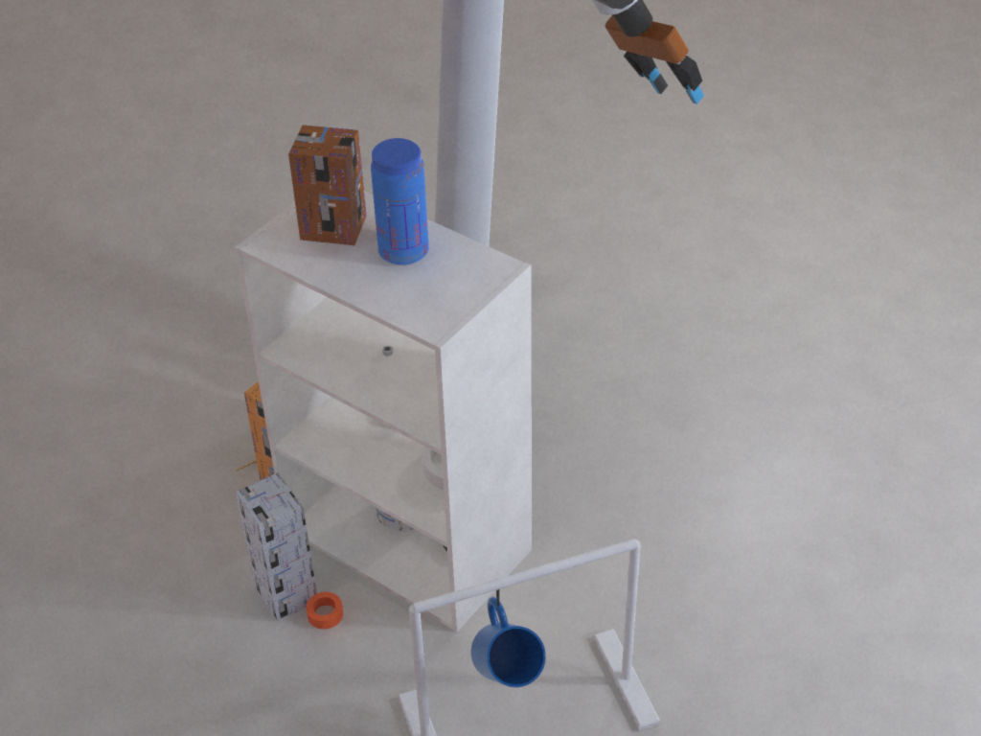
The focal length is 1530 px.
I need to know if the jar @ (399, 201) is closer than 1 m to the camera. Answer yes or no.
No

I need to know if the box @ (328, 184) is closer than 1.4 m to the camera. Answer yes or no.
No

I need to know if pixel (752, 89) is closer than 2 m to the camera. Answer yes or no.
No

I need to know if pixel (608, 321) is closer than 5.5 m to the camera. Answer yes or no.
Yes

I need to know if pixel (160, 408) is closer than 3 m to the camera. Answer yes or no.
Yes

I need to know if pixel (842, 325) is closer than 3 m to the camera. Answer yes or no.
Yes

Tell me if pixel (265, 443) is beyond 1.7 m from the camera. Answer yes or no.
Yes

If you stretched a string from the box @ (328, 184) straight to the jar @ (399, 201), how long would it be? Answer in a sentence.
The real-world distance between the box @ (328, 184) and the jar @ (399, 201) is approximately 0.10 m.

